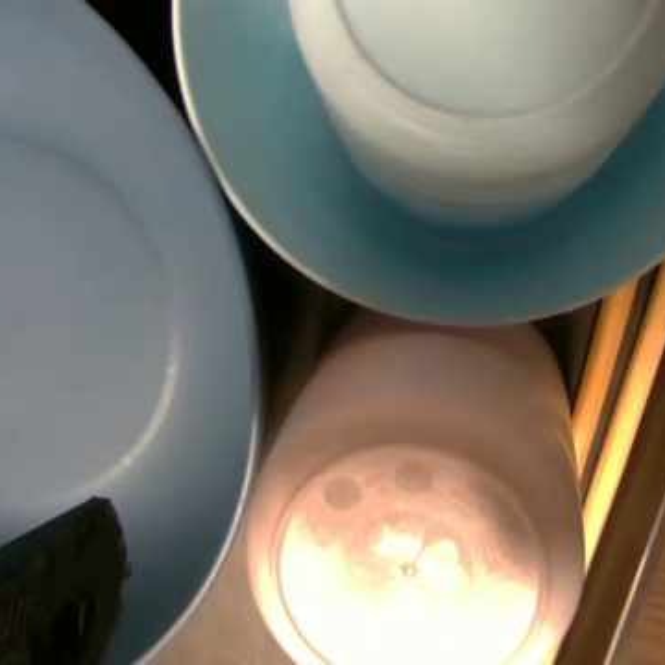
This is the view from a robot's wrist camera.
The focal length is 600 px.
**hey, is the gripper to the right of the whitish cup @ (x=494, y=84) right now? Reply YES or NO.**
NO.

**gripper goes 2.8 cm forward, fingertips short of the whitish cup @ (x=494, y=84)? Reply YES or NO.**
NO.

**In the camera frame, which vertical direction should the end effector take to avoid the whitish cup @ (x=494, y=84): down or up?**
Down.

